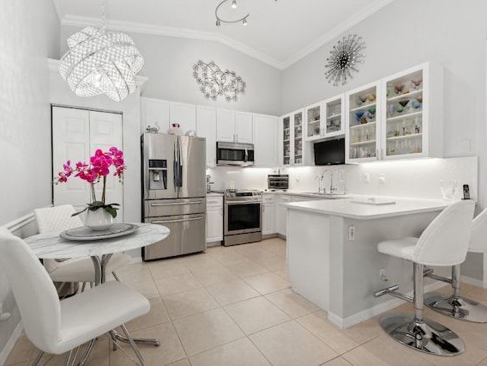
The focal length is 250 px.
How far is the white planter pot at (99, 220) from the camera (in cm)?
173.9
